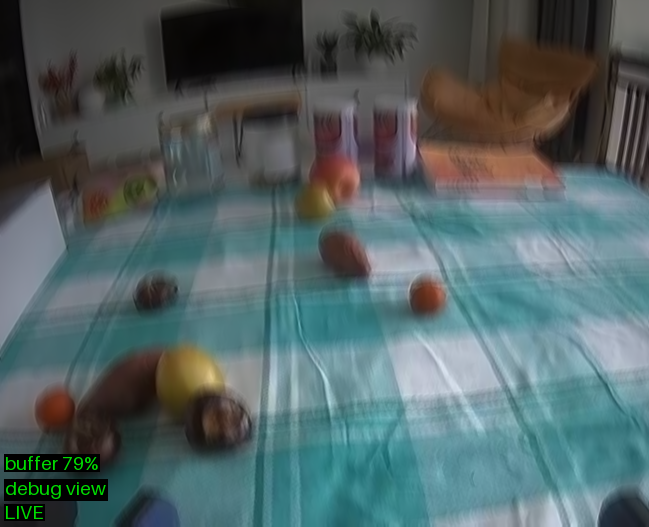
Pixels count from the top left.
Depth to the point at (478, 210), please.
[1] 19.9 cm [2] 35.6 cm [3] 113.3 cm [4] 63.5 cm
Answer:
[4]
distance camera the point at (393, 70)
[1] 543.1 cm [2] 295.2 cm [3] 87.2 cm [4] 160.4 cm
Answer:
[2]
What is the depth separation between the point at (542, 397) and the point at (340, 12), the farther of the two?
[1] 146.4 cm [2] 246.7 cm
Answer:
[2]
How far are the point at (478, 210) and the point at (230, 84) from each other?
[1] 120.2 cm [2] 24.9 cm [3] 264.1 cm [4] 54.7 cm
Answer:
[3]
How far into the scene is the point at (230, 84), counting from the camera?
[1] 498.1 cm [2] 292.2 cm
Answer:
[2]
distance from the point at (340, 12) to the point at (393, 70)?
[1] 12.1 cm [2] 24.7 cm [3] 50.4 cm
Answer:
[3]
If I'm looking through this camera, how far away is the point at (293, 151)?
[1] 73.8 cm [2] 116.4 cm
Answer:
[1]
